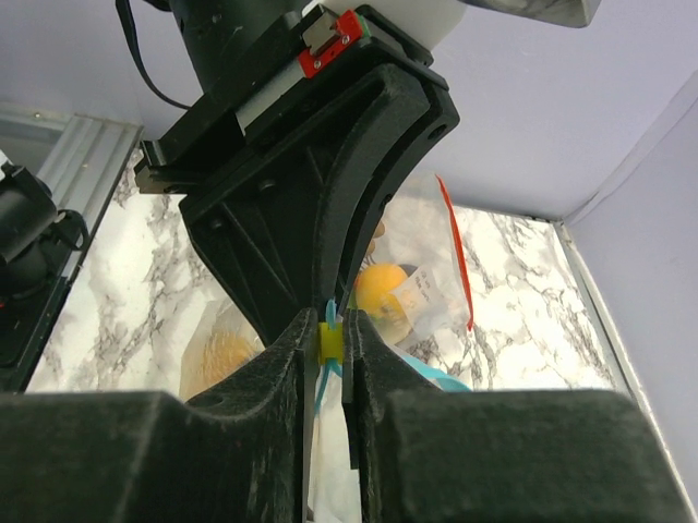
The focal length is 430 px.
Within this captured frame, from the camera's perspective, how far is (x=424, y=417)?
0.131 feet

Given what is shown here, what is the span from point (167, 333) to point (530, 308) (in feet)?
1.625

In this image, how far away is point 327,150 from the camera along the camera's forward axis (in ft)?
0.446

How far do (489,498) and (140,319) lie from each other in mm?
506

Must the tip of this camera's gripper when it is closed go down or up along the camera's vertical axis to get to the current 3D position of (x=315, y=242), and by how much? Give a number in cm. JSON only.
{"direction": "up", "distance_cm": 2.5}

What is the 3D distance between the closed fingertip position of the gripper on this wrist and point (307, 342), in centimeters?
3.1

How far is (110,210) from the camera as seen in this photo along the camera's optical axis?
1.789ft

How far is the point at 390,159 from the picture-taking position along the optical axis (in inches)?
5.90

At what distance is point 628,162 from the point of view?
0.679m

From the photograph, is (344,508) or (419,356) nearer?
(344,508)

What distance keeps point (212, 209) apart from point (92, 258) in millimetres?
428

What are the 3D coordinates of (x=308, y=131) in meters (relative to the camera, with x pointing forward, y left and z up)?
(0.130, 0.013, 0.040)

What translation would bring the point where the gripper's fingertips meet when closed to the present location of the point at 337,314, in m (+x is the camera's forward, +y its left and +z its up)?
(0.015, -0.002, -0.001)

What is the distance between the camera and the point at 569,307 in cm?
65.5

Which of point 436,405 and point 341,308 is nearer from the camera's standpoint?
point 436,405

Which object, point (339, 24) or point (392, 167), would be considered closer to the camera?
point (339, 24)

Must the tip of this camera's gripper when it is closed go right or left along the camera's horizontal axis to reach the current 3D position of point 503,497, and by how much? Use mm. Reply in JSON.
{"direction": "right", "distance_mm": 17}

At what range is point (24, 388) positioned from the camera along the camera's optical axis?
0.405 m

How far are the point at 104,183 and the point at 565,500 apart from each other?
65.2 centimetres

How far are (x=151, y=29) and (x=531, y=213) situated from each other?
668 mm

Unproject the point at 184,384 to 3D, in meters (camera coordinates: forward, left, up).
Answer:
(0.441, 0.172, -0.125)

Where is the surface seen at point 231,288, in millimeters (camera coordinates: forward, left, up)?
(165, 46, -9)

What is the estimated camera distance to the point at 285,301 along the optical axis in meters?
0.160

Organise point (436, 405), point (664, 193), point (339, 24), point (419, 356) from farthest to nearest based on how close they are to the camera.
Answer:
point (664, 193), point (419, 356), point (339, 24), point (436, 405)

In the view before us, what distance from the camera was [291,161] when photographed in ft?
0.462

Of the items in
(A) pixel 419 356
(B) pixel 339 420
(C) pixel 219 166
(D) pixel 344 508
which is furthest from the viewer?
(A) pixel 419 356

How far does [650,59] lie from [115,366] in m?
0.752
